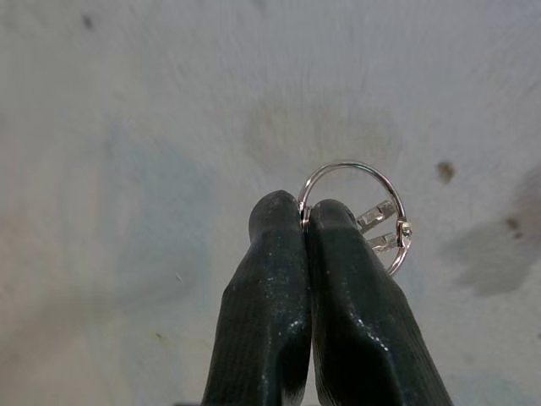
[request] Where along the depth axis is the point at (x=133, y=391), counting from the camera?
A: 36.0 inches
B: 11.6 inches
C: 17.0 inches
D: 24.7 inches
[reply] B: 11.6 inches
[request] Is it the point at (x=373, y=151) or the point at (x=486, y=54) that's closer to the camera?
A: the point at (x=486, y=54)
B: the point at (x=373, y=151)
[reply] A: the point at (x=486, y=54)
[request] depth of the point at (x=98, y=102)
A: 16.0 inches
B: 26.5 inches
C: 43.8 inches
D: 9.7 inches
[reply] D: 9.7 inches
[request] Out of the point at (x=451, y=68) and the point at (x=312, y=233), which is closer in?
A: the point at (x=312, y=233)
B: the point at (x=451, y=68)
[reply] A: the point at (x=312, y=233)
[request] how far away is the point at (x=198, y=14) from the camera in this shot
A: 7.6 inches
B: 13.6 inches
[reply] A: 7.6 inches
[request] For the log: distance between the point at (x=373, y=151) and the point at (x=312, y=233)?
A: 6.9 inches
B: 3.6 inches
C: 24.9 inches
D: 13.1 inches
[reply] B: 3.6 inches
